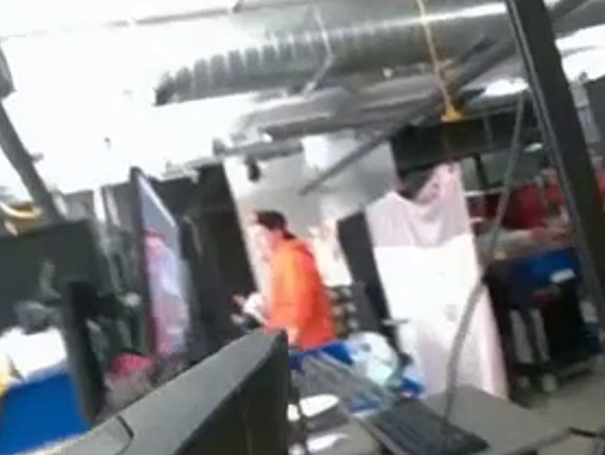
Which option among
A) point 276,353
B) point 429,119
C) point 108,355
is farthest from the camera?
point 429,119

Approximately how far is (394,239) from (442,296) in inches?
30.82

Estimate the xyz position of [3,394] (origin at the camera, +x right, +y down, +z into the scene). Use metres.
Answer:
(-0.823, 0.466, 2.049)

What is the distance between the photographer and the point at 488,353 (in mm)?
3613

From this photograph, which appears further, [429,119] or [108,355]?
[429,119]

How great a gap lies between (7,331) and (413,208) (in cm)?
288.9

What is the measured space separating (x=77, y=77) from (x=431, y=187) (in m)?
2.27

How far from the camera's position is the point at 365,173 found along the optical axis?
18.503 feet

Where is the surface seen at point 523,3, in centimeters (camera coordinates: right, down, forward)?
(24.2, -24.5, 75.6)

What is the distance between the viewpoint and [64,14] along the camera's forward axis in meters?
4.13

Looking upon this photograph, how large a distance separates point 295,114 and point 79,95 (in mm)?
1596

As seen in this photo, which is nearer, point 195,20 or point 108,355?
point 108,355

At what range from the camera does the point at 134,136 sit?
16.493 ft

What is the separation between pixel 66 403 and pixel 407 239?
10.442 feet

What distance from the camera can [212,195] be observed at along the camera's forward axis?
17.598 feet

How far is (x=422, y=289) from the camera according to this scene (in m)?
4.67

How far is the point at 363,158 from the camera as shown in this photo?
5.65 meters

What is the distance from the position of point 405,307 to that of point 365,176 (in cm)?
121.2

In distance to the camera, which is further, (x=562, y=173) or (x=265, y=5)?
(x=265, y=5)

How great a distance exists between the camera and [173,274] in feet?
4.37

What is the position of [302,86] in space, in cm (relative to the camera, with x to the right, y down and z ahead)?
(1.4, -94.2, 480.5)

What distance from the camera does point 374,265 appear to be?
5.46 metres

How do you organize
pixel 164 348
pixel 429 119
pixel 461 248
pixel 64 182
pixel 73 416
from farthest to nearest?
pixel 429 119
pixel 64 182
pixel 461 248
pixel 73 416
pixel 164 348
